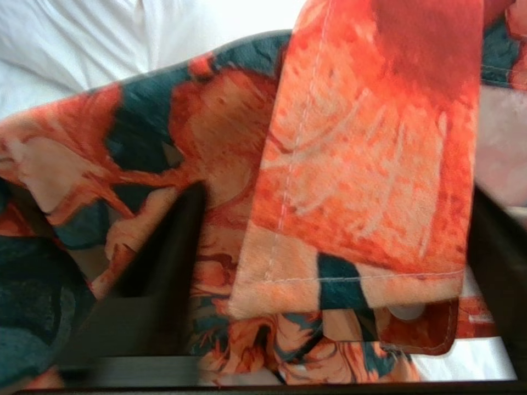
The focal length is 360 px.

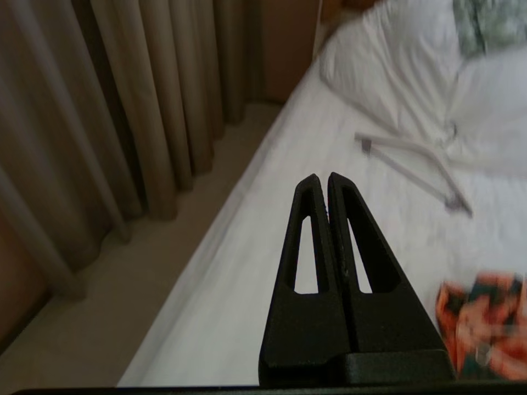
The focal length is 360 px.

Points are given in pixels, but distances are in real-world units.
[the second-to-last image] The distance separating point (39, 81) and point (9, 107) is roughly 0.10 m.
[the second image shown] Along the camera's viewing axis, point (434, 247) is 0.87 m out.
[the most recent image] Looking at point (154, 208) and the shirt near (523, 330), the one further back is point (154, 208).
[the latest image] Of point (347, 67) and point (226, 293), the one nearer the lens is point (226, 293).
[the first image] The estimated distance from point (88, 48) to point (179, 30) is 0.21 m.
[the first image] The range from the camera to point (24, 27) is 0.84 m.
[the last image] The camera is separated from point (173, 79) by 1.44 m.
